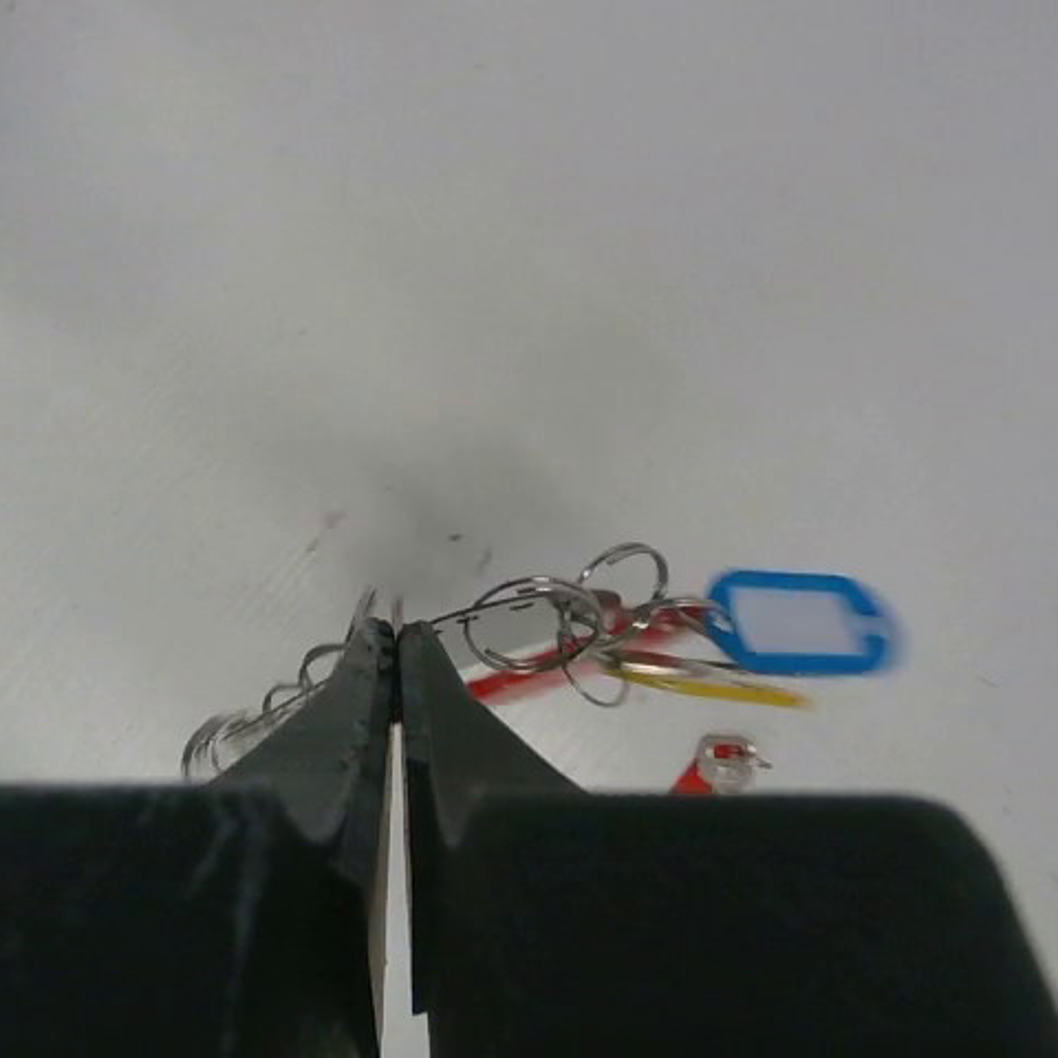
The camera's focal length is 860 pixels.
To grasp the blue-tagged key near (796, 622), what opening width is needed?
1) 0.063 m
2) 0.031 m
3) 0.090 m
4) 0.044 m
4
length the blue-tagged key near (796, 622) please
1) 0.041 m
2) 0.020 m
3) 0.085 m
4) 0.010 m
3
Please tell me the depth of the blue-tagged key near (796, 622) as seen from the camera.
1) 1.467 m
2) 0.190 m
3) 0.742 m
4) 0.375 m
4
